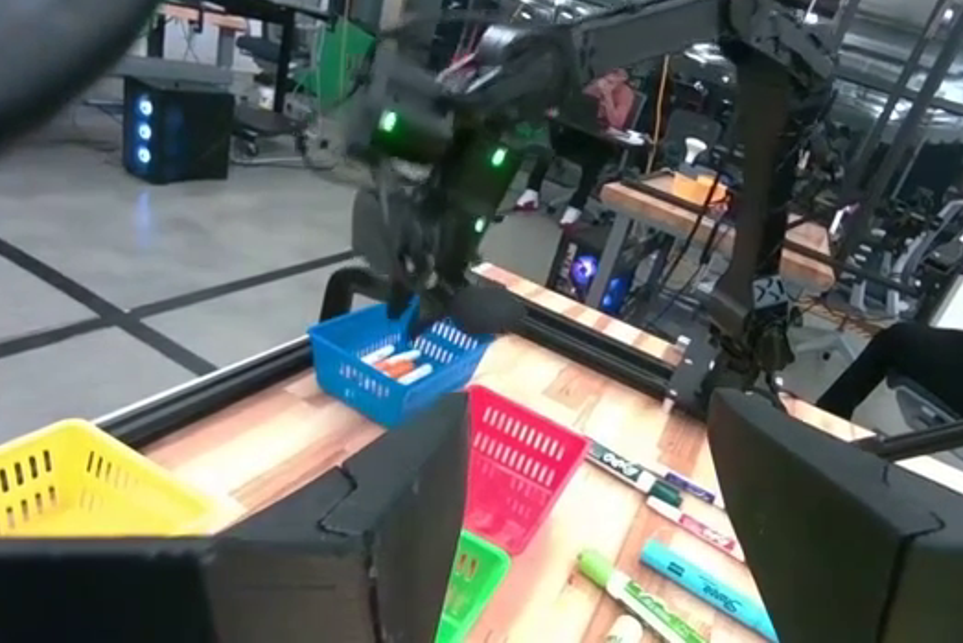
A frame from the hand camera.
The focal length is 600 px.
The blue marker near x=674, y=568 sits 16 in from the gripper's fingertips.
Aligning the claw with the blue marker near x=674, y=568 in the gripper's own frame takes 4 in right and 11 in down.
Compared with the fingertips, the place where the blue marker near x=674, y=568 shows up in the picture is lower.
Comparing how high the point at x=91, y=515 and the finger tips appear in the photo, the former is lower.
